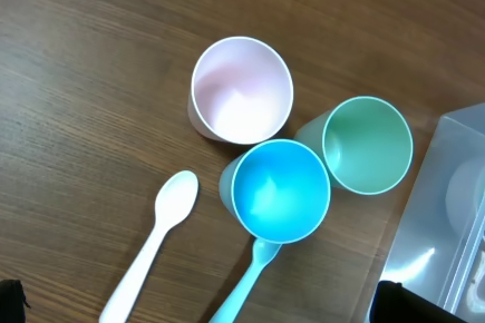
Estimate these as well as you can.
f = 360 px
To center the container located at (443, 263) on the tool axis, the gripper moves 7.9 inches right and 5.0 inches down.
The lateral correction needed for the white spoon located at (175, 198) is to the left.
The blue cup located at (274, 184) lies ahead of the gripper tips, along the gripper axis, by 8.9 inches.
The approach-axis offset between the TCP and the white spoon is 8.3 inches.
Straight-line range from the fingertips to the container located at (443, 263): 11.3 inches.
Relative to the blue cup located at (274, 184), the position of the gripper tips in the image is lower.
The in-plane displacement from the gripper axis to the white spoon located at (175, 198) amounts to 0.9 inches left and 3.7 inches down.
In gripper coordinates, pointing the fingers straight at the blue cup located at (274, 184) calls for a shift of 2.7 inches right and 3.5 inches down.
